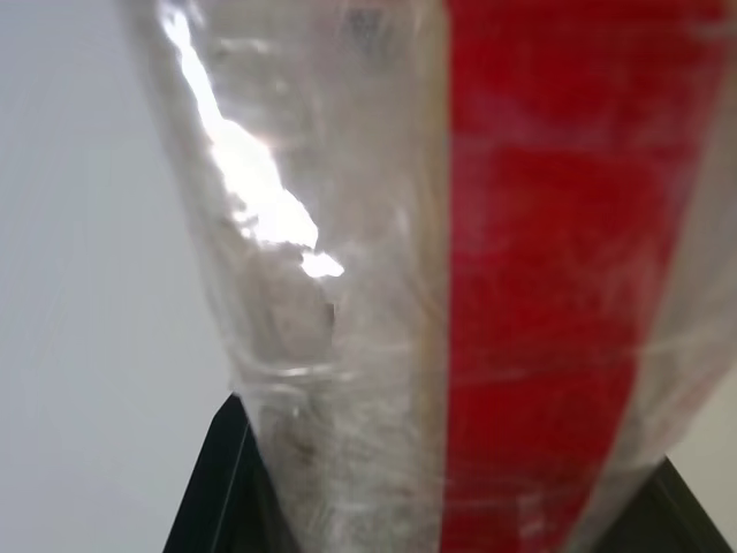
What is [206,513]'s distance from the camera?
61 mm

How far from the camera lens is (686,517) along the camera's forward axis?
2.64 inches

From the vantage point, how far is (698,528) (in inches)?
2.62

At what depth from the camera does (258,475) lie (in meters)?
0.069

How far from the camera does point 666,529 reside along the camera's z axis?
0.221 feet

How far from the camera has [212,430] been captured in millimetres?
73

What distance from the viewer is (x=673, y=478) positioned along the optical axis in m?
0.069

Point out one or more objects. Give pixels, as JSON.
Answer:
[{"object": "red label strip", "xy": [553, 289]}]

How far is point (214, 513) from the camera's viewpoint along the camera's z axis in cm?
6.0
